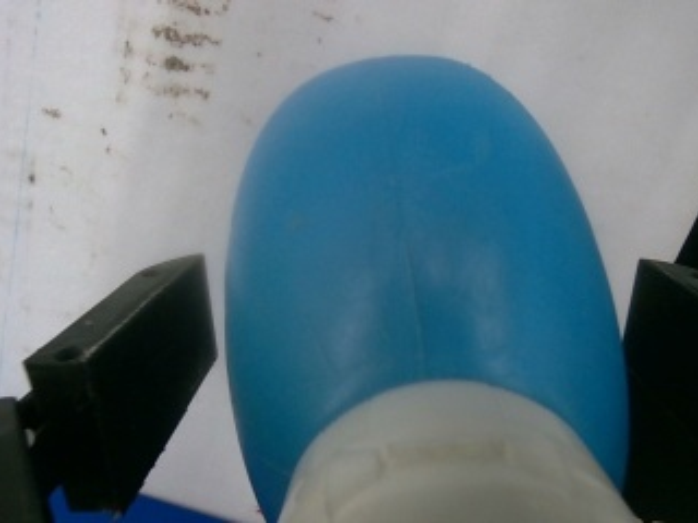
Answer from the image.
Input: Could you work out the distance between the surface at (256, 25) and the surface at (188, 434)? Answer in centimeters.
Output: Approx. 20.1 cm
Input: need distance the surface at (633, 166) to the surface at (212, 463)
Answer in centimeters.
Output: Approx. 25.2 cm
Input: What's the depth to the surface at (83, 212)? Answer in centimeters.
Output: Approx. 22.4 cm
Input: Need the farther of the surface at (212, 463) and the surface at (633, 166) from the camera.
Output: The surface at (212, 463)
